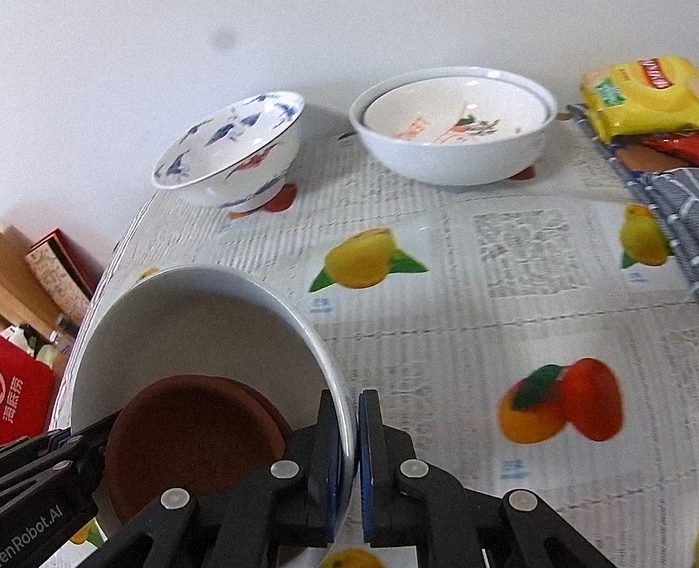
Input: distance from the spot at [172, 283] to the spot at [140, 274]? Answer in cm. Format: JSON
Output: {"answer_cm": 29}
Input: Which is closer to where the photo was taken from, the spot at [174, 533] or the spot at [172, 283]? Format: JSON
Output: {"answer": "spot at [174, 533]"}
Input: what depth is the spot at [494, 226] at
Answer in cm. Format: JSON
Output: {"answer_cm": 26}
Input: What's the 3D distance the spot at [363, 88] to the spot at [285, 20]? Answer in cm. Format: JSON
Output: {"answer_cm": 13}
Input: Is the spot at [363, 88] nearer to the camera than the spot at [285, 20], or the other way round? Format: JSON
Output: {"answer": "spot at [285, 20]"}
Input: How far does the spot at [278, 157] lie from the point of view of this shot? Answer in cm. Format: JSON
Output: {"answer_cm": 31}
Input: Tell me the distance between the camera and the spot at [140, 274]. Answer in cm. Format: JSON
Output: {"answer_cm": 36}
